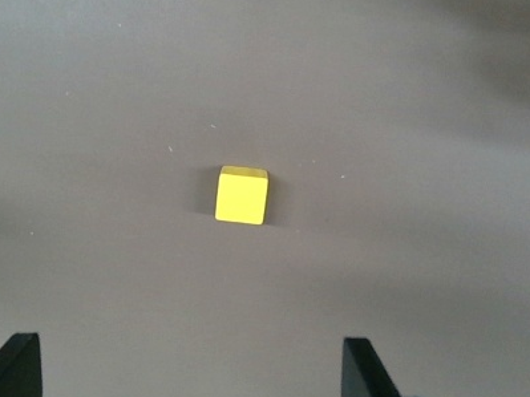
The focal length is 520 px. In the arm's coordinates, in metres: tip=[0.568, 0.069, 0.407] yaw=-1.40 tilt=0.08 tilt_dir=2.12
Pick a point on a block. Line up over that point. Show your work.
Block: at (241, 195)
Spot straight below the gripper: (244, 162)
Gap right in the picture ≈ -0.001 m
Gap up in the picture ≈ -0.026 m
Picture right, in the arm's axes = (cos(yaw), sin(yaw)) = (cos(-1.40), sin(-1.40)) = (0.170, -0.985)
Picture up, in the arm's axes = (-sin(yaw), cos(yaw)) = (0.985, 0.170)
Move = gap right * picture right + gap up * picture up = -0.001 * (0.170, -0.985) + (-0.026) * (0.985, 0.170) = (-0.026, -0.003) m
Goal = tip + move = (0.568, 0.069) + (-0.026, -0.003) = (0.542, 0.066) m
Length of the move = sqrt((-0.026)^2 + (-0.003)^2) = 0.026 m
Lined up already (within 0.02 m)? 0.026 >= 0.02, so no
